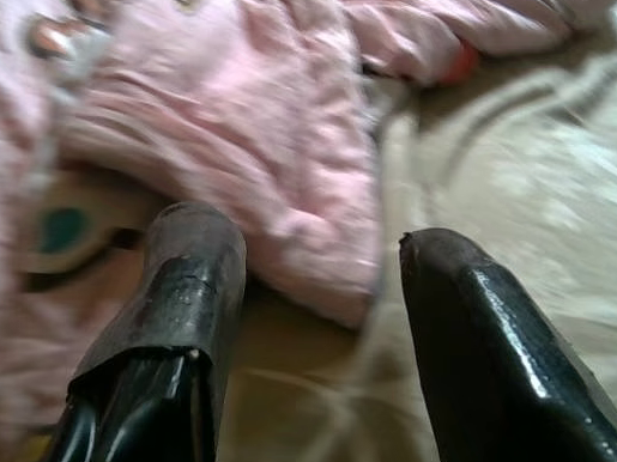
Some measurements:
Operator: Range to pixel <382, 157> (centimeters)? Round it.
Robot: approximately 33 centimeters
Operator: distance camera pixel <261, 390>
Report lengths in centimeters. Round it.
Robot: approximately 24 centimeters
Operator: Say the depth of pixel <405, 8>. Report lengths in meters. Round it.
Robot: approximately 0.37 meters
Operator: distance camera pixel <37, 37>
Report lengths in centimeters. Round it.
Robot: approximately 38 centimeters
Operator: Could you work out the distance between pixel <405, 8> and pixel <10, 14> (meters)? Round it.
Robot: approximately 0.33 meters
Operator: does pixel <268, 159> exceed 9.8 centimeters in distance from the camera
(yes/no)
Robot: yes
